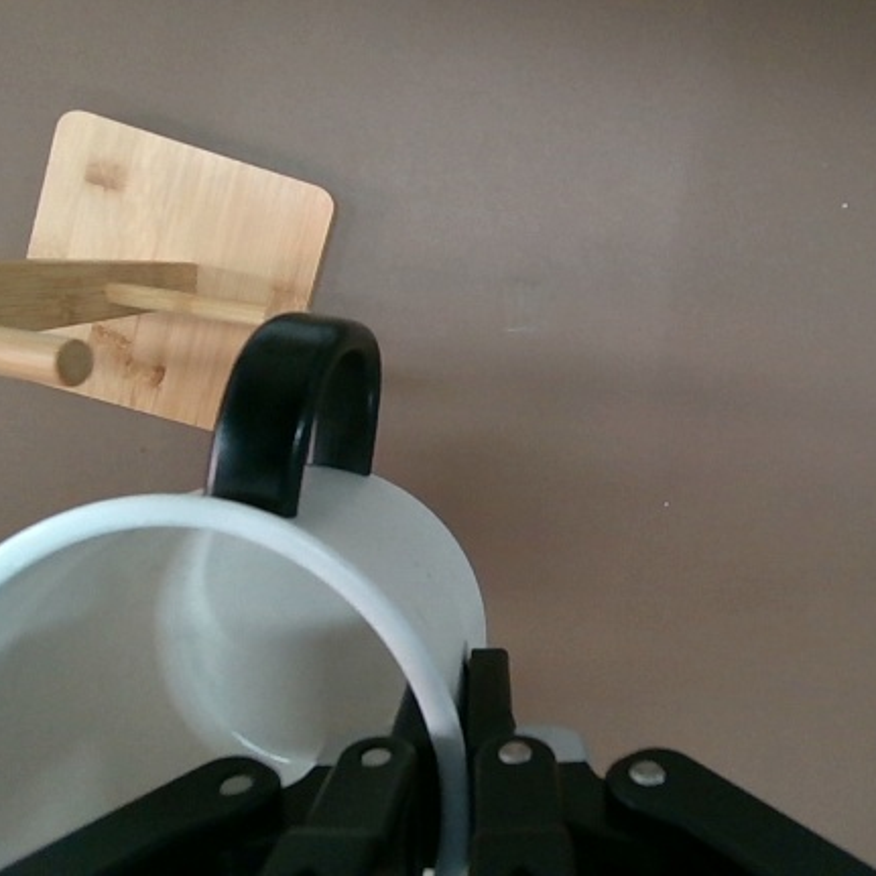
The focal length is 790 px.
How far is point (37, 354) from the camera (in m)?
0.163
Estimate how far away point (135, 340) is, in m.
0.468
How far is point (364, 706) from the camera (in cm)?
21.1
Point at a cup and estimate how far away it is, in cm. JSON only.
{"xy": [149, 637], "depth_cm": 18.7}
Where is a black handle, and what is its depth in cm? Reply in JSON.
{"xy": [307, 372], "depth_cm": 14.0}
